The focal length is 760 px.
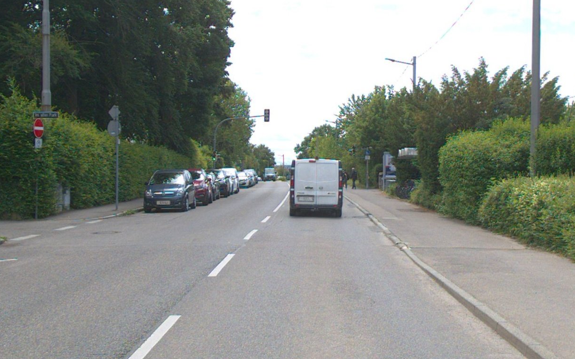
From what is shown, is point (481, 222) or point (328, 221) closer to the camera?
point (481, 222)

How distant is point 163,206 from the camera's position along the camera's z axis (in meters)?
29.5

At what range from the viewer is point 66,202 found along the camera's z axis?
1087 inches

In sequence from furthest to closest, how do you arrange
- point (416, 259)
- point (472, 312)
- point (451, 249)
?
point (451, 249), point (416, 259), point (472, 312)

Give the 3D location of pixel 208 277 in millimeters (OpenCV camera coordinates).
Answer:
(-1156, 1358, 11281)

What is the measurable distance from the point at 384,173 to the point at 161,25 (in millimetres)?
23942

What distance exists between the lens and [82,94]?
5110cm

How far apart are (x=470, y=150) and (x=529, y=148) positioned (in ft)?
5.89

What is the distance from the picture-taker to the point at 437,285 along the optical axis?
10.7 meters

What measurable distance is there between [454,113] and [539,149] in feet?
29.7

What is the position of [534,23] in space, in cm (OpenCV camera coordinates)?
(734, -441, 2225)

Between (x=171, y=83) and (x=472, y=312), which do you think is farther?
(x=171, y=83)

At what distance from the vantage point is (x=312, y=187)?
84.1ft

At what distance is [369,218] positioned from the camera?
26.5 metres

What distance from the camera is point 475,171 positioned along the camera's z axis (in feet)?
75.0

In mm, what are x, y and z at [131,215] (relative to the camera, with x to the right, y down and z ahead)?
(-5716, 1245, 28523)

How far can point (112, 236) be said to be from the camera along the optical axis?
18.9m

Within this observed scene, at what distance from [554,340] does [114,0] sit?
40738mm

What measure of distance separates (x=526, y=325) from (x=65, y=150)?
70.1 feet

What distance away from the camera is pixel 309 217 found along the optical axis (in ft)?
86.5

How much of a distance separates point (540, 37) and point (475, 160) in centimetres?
398

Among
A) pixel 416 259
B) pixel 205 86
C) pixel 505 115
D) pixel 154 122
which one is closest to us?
pixel 416 259

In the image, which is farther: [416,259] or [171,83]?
[171,83]
